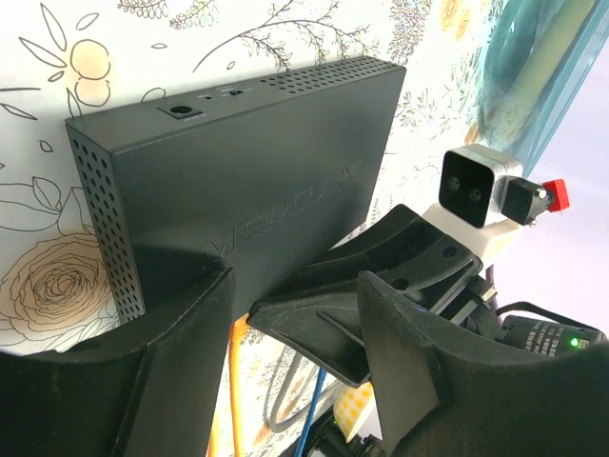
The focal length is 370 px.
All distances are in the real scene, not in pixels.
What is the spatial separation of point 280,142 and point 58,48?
0.239ft

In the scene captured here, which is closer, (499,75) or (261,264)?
(261,264)

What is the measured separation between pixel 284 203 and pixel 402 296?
7.1 centimetres

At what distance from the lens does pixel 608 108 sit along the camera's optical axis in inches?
24.64

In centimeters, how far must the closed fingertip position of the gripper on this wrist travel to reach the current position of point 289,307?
4.2

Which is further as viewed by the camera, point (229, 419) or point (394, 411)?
point (229, 419)

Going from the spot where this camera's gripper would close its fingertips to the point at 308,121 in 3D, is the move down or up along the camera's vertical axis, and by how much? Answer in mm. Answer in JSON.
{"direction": "up", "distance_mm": 62}

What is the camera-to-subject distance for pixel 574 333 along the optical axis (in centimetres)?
22.7

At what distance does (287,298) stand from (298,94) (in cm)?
9.9

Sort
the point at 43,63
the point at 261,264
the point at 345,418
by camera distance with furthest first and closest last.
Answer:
the point at 345,418, the point at 261,264, the point at 43,63

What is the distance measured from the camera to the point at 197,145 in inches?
4.32

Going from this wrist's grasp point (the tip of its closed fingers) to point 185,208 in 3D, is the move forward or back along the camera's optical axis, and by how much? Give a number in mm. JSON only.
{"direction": "back", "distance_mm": 32}

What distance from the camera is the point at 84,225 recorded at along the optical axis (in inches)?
4.70

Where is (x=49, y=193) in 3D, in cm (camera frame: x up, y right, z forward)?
(1.1, -7.1, 10.7)

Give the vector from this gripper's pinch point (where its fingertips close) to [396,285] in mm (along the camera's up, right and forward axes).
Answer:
(-10, 54, 49)

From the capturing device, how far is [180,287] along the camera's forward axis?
0.133m

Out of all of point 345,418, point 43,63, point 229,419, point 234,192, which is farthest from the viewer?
point 345,418

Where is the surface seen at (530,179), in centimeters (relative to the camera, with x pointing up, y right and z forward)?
(9.9, 43.9, 69.5)

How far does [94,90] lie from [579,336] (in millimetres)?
279

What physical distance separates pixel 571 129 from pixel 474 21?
0.484 m

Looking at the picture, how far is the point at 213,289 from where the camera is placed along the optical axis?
11.9cm

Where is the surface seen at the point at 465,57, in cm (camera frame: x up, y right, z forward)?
(15.8, 15.3, 33.4)

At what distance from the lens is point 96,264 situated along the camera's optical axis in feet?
0.426

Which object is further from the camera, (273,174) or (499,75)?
(499,75)

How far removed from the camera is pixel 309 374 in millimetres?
418

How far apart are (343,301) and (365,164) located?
0.077 meters

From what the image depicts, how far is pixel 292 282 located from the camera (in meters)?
0.208
